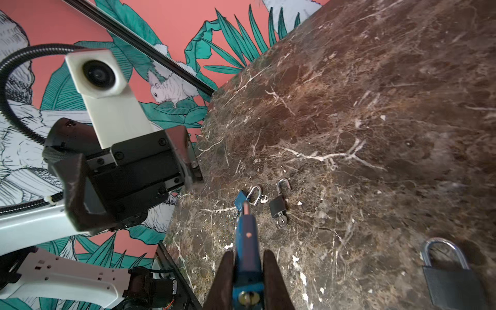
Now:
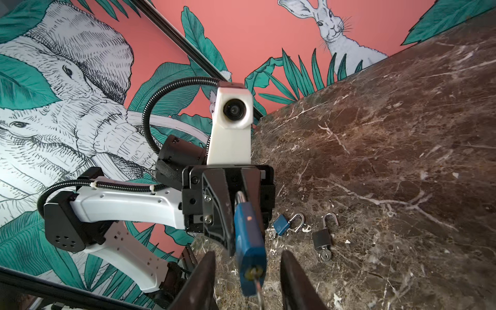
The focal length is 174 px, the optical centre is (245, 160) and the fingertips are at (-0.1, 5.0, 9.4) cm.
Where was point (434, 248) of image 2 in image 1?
[370, 192]
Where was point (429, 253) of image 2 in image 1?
[366, 197]
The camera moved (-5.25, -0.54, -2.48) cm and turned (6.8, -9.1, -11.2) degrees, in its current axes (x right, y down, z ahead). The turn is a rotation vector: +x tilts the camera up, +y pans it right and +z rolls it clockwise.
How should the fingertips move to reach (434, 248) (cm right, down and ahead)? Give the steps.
In image 1: (370, 192)
Lens distortion: small
Without the rotation = (370, 192) rotated by (-6.8, 9.1, 11.2) degrees = (411, 252)
Disparity in x = 411 − 434 = -23 px
Pixels from centre = 411 − 245 = 166 px
Depth = (focal length × move right − pixels from centre × move ahead) / disparity = (174 × (-5.25) − 166 × (-2.48)) / (-23) = (-913.5 − (-411.68)) / (-23) = -501.82 / (-23) = 21.8 cm
Right of the camera ≈ 23.8 cm
Down from the camera ≈ 10.3 cm
From the fingertips = (right, down, depth) − fingertips = (23.8, 10.3, 21.8) − (-0.1, 5.0, 9.4) = (23.9, 5.3, 12.4) cm
Between the fingers? no
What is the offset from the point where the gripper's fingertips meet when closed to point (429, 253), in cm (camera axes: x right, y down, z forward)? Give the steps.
In image 1: (366, 197)
Lens distortion: small
Without the rotation = (366, 197) rotated by (-6.8, 9.1, 11.2) degrees = (405, 257)
Disparity in x = 405 − 429 = -24 px
Pixels from centre = 405 − 245 = 160 px
Depth = (focal length × move right − pixels from centre × move ahead) / disparity = (174 × (-5.25) − 160 × (-2.48)) / (-24) = (-913.5 − (-396.8)) / (-24) = -516.7 / (-24) = 21.5 cm
Right of the camera ≈ 22.8 cm
Down from the camera ≈ 10.7 cm
From the fingertips = (right, down, depth) − fingertips = (22.8, 10.7, 21.5) − (-0.1, 5.0, 9.4) = (22.9, 5.7, 12.1) cm
Between the fingers? no
